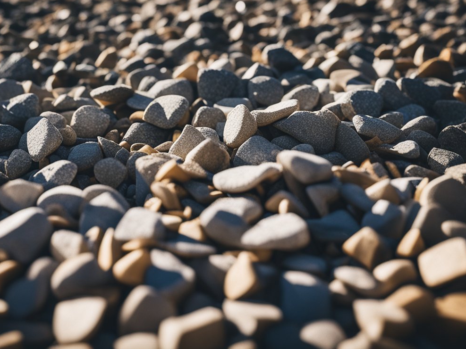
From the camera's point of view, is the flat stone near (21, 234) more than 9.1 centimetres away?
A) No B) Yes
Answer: B
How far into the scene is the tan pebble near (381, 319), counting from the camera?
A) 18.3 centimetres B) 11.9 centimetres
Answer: A
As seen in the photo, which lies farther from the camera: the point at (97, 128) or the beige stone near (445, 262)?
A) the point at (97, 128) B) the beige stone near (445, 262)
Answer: A
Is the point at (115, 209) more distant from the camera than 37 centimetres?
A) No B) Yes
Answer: A
